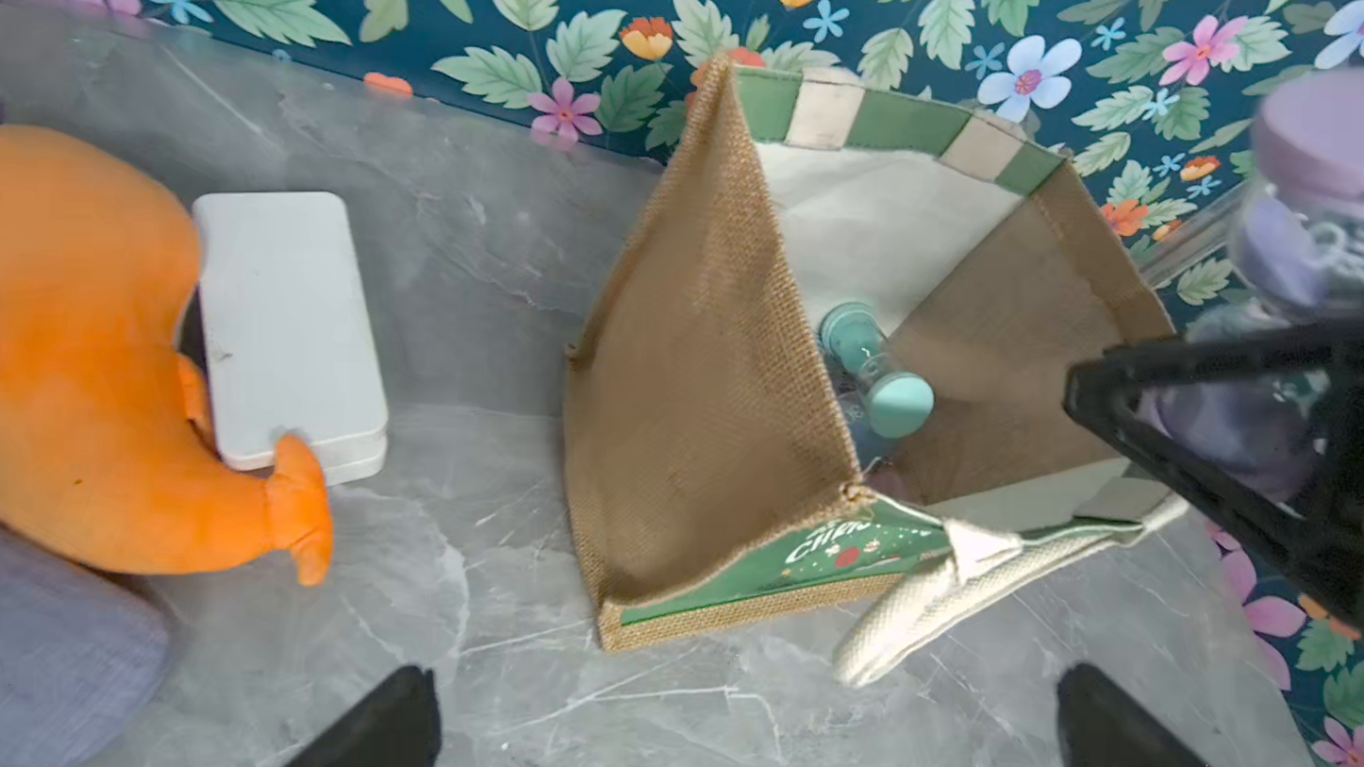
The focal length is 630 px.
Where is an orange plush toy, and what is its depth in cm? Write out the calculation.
Location: (42, 253)
Opposite edges: (107, 155), (107, 570)
Span in pixels = 570 − 155 = 415 px
Real span ≈ 16.6 cm
Distance = focal length × real span ÷ span in pixels = 630 × 16.6 ÷ 415 = 25.2 cm
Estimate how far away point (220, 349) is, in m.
0.290
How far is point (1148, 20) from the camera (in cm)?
53.7
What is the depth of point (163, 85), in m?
0.392
